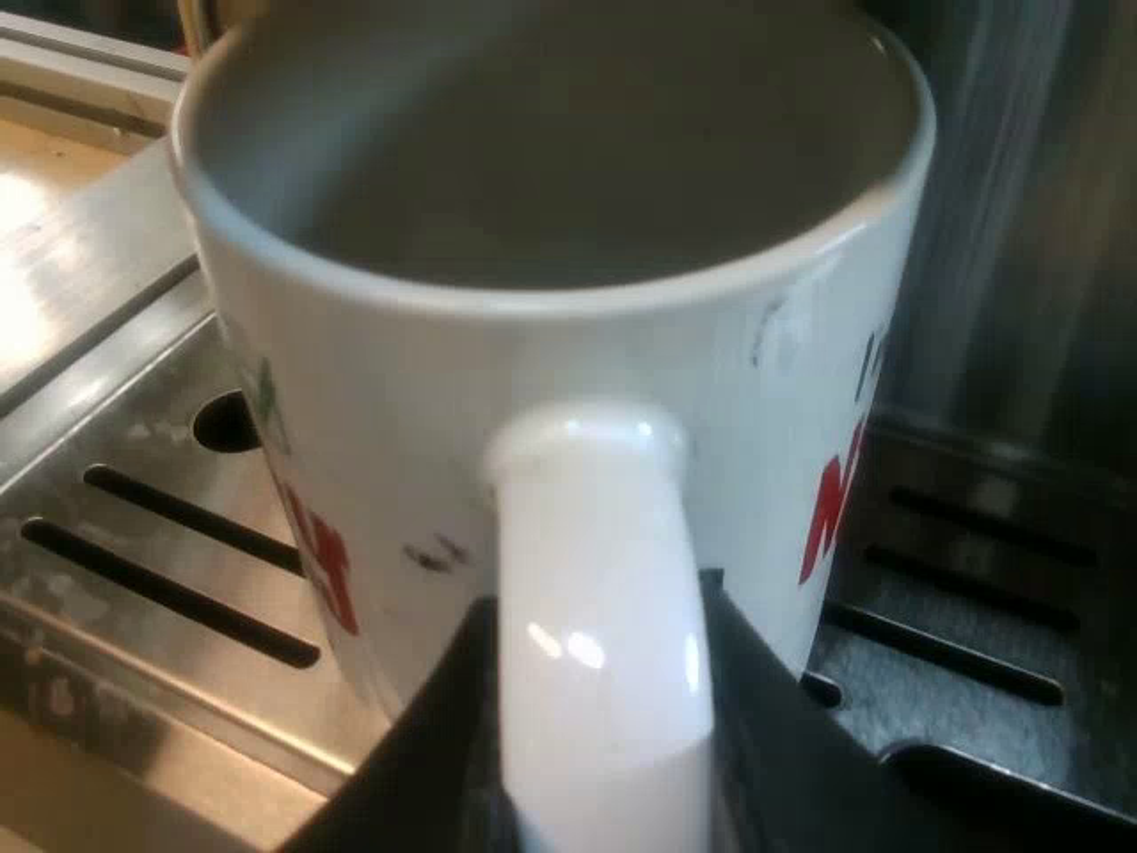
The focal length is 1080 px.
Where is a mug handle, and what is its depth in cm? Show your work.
Position in the image: (596, 587)
Endpoints: (497, 633), (705, 625)
Size in the image = √((705 − 497)² + (633 − 625)²) = 208 px
Actual size ≈ 1.7 cm
Distance = focal length × actual size / size in the image = 1080 × 1.7 / 208 = 8.8 cm
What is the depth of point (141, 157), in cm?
31.4
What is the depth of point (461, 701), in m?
0.084
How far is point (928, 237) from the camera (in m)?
0.197
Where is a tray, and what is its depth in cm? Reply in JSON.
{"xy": [143, 551], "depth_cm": 20.3}
